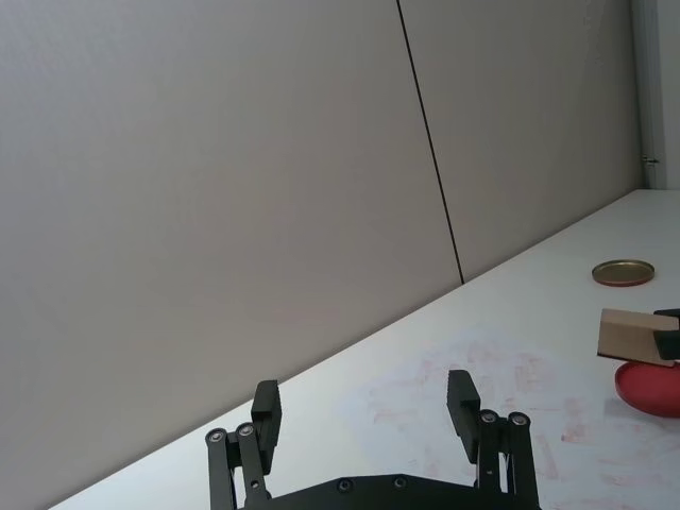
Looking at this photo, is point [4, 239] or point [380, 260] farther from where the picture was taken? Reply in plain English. Point [380, 260] sits farther back.
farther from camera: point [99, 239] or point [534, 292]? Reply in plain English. It's point [534, 292].
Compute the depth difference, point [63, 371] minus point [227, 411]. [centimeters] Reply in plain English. Depth difference is -7.9 centimetres.
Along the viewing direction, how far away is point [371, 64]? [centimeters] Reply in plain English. Somewhere near 49.6 centimetres.
